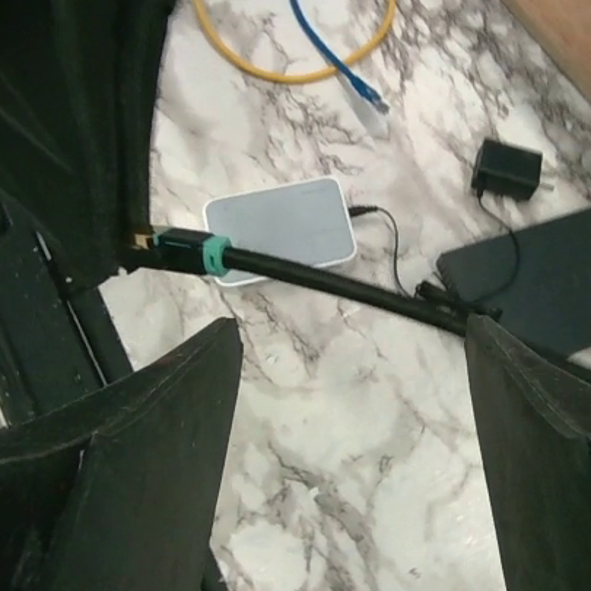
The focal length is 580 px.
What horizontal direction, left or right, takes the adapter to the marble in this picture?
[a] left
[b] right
[a] left
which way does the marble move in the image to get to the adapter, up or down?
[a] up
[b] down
[a] up
